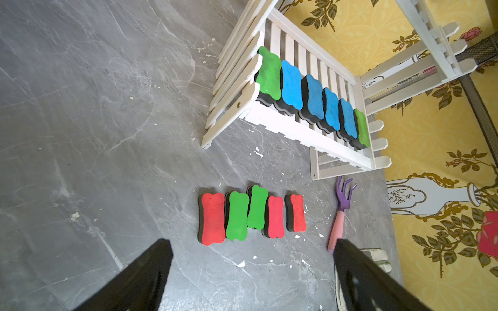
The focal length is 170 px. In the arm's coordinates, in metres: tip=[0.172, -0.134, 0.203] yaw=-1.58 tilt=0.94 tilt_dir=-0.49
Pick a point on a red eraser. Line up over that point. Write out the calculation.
Red eraser: at (211, 202)
Where the gripper would land: (177, 228)
Gap right in the picture ≈ 0.044 m
Gap up in the picture ≈ 0.034 m
Picture right, in the arm's axes = (cos(yaw), sin(yaw)) = (cos(-1.58), sin(-1.58)) = (-0.009, -1.000)
Picture up, in the arm's axes = (-sin(yaw), cos(yaw)) = (1.000, -0.009)
Move = gap right · picture right + gap up · picture up = 0.044 · (-0.009, -1.000) + 0.034 · (1.000, -0.009) = (0.034, -0.044) m
Goal = tip + move = (0.172, -0.134) + (0.034, -0.044) = (0.206, -0.178) m
Distance to move = √(0.034² + (-0.044)²) = 0.056 m
Already lined up (within 0.02 m)? 0.056 ≥ 0.02, so no
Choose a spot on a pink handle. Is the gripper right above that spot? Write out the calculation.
Pink handle: at (338, 221)
Where the gripper would land: (177, 228)
Gap right in the picture ≈ 0.377 m
Gap up in the picture ≈ 0.000 m
Picture right, in the arm's axes = (cos(yaw), sin(yaw)) = (cos(-1.58), sin(-1.58)) = (-0.009, -1.000)
Picture up, in the arm's axes = (-sin(yaw), cos(yaw)) = (1.000, -0.009)
Move = gap right · picture right + gap up · picture up = 0.377 · (-0.009, -1.000) + 0.000 · (1.000, -0.009) = (-0.003, -0.377) m
Goal = tip + move = (0.172, -0.134) + (-0.003, -0.377) = (0.169, -0.511) m
Distance to move = √((-0.003)² + (-0.377)²) = 0.377 m
Lined up (within 0.02 m)? 0.377 ≥ 0.02, so no
